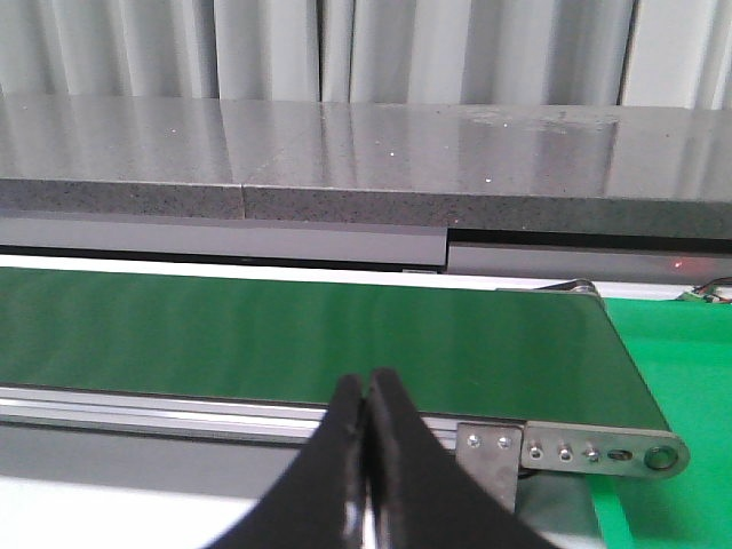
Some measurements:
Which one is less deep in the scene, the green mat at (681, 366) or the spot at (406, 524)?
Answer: The spot at (406, 524) is nearer the lens.
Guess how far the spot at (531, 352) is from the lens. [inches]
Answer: I'd say 14.0 inches.
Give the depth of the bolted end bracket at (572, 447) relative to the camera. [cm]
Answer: Maybe 29.1 centimeters.
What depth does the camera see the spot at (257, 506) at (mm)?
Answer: Around 70 millimeters.
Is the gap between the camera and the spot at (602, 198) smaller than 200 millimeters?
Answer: No.
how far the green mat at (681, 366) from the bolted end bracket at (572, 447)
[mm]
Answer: ~223 millimeters
